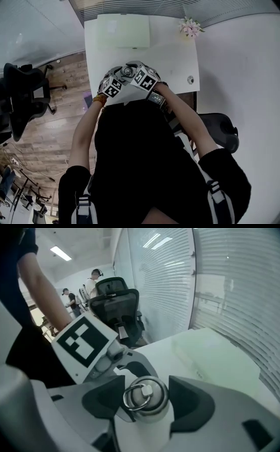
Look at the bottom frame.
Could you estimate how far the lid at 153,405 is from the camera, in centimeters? Around 7.1 centimeters
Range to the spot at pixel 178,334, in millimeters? Around 389 millimeters
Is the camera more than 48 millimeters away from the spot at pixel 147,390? Yes
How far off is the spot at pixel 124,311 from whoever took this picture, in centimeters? Around 76.3 centimeters
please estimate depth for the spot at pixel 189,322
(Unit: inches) Around 16.8 inches
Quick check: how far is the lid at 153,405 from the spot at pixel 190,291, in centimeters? Around 51.4 centimeters
